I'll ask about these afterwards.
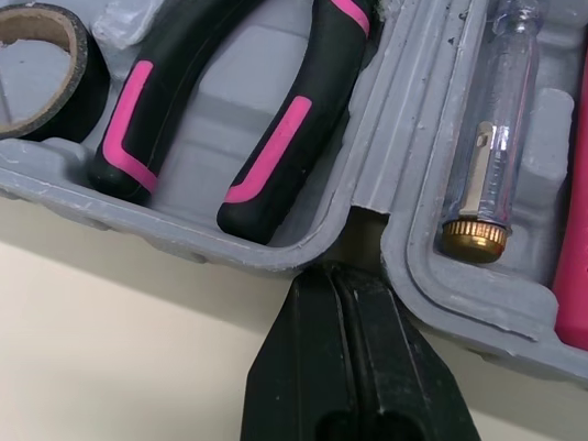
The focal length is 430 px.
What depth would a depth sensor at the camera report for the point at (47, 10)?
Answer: 4.5 in
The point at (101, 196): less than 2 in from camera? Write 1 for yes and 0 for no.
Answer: 0
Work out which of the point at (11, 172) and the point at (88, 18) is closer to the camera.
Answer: the point at (11, 172)
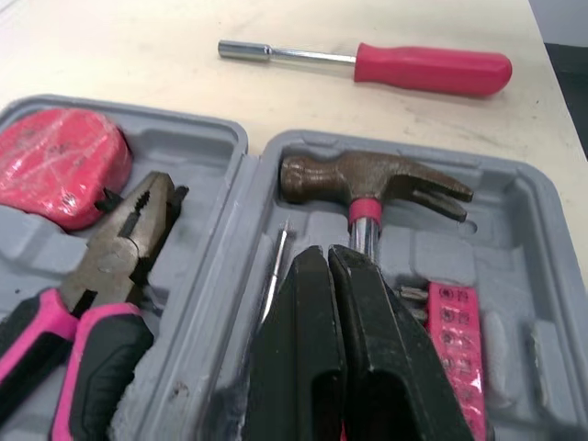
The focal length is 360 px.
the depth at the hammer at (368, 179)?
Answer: 5.8 in
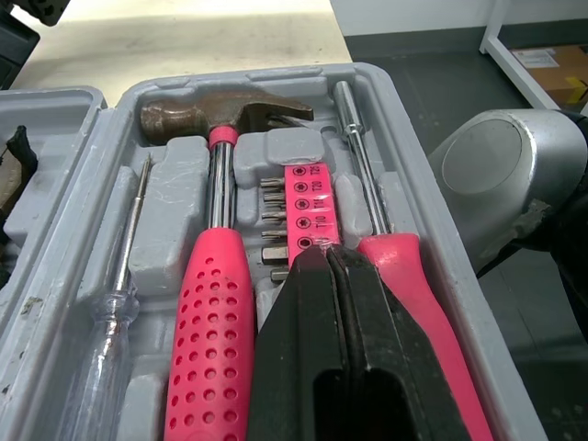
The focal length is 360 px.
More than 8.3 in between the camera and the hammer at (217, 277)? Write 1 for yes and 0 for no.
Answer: 0
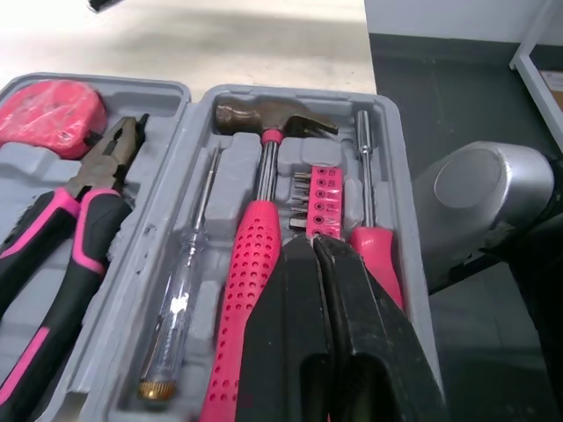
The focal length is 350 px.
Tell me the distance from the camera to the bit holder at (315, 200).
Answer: 6.7 in
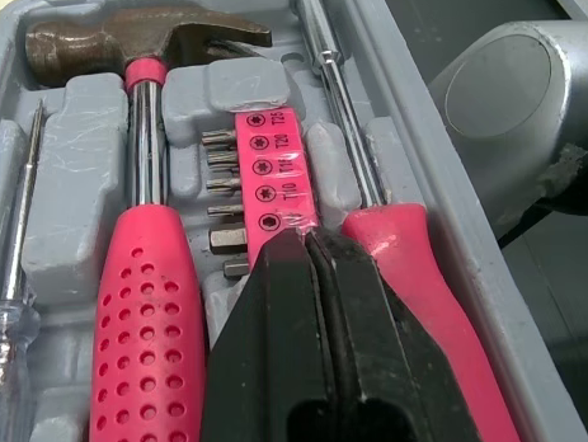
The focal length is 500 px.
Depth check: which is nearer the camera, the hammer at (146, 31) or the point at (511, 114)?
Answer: the hammer at (146, 31)
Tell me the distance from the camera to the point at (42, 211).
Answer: 4.3 in
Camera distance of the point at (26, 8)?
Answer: 5.8 in
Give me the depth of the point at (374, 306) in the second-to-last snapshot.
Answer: 2.5 in
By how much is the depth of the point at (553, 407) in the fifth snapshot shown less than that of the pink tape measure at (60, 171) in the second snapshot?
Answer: 2.4 in
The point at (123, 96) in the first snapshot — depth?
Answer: 4.1 in
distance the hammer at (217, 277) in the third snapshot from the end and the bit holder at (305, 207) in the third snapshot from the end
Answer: 1.5 in
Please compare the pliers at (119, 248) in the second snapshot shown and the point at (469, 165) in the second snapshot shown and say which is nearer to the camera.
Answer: the pliers at (119, 248) in the second snapshot shown
